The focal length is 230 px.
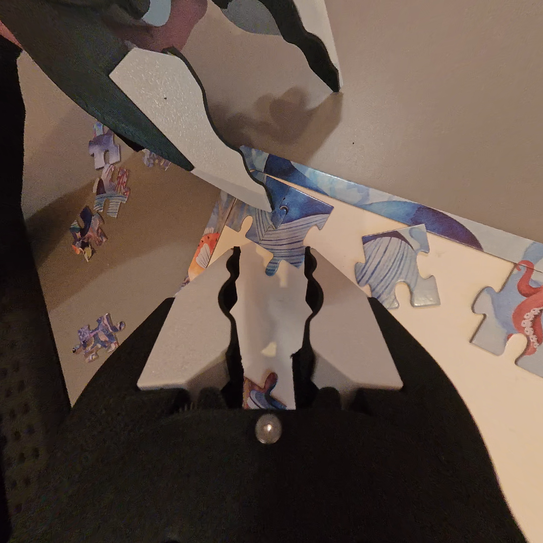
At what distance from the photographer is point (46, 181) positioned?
0.253 m

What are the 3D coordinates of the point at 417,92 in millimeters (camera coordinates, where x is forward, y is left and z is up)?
(136, -88, 107)

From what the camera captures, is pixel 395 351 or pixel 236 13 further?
pixel 236 13

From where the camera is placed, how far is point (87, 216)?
0.230 metres

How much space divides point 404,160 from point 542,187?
6.6cm

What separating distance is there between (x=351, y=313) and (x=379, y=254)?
0.073 metres

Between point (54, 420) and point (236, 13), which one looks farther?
point (54, 420)

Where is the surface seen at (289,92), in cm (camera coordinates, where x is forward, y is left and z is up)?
(16.3, -1.3, 12.8)

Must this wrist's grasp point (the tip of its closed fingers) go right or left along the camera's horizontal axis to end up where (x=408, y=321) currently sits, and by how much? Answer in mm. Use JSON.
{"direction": "right", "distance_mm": 81}

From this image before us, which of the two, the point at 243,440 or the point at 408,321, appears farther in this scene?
the point at 408,321

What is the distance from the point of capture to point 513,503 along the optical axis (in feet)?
0.382

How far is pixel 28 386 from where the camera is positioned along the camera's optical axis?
224 mm

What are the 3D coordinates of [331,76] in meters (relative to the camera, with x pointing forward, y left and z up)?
(0.136, -0.036, 0.116)

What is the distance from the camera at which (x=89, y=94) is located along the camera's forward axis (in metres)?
0.078

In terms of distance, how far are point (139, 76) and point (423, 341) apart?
18.3 centimetres

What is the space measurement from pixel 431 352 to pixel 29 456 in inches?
14.17

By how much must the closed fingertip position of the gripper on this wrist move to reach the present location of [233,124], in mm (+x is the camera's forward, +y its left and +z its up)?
(25, 30, 99)

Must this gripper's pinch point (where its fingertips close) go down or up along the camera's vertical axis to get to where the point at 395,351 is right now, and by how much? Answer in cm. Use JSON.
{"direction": "down", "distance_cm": 4.0}

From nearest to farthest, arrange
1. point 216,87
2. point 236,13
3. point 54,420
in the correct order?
1. point 236,13
2. point 216,87
3. point 54,420

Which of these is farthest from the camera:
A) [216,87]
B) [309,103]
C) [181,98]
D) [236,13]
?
[216,87]

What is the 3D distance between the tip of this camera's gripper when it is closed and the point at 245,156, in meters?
0.078

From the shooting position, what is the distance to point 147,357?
0.068 meters

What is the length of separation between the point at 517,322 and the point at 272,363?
14.0cm

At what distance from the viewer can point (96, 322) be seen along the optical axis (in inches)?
8.80

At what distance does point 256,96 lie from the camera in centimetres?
17.1

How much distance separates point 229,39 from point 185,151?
0.493 ft

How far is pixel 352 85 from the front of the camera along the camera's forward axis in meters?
0.149
